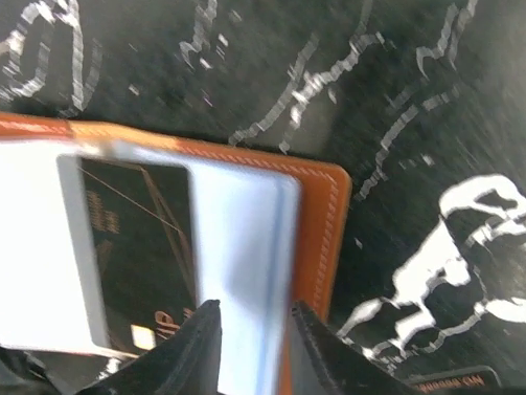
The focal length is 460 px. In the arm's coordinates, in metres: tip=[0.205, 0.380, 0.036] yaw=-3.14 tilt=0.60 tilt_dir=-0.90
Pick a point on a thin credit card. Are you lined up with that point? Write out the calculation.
Thin credit card: pixel (136, 194)
Going straight down, the gripper lands at: (263, 297)
Error right in the image: about -0.046 m
Error up in the image: about 0.032 m
Image right, in the arm's axes = (cos(yaw), sin(yaw)) = (cos(-3.14), sin(-3.14)) = (-1.000, -0.002)
Image up, in the arm's axes = (-sin(yaw), cos(yaw)) = (0.002, -1.000)
Move = error right * image right + error up * image up = -0.046 * (-1.000, -0.002) + 0.032 * (0.002, -1.000) = (0.046, -0.032) m
New position = tip + move = (0.205, 0.380) + (0.046, -0.032) = (0.251, 0.348) m
Distance to move = sqrt(0.046^2 + (-0.032)^2) = 0.056 m
Lined up (within 0.02 m)? 0.056 >= 0.02, so no
